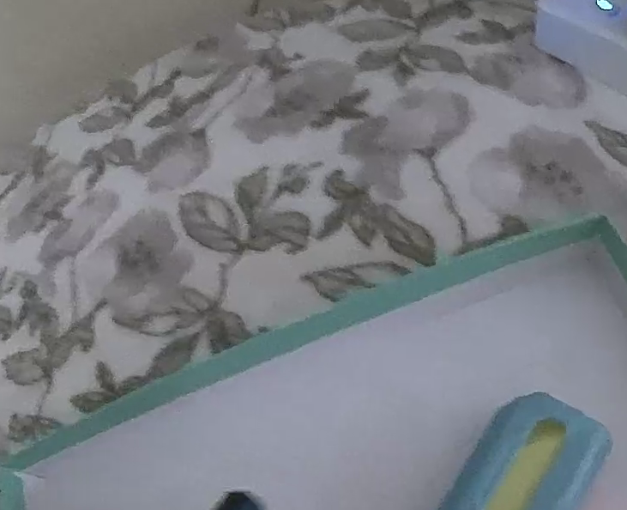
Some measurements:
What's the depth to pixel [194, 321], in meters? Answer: About 0.245 meters.
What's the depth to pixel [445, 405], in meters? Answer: About 0.178 meters.
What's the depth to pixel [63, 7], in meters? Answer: About 0.382 meters.
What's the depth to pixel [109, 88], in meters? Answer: About 0.411 meters.
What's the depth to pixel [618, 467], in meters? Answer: About 0.144 meters.
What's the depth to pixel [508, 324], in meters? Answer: About 0.185 meters.
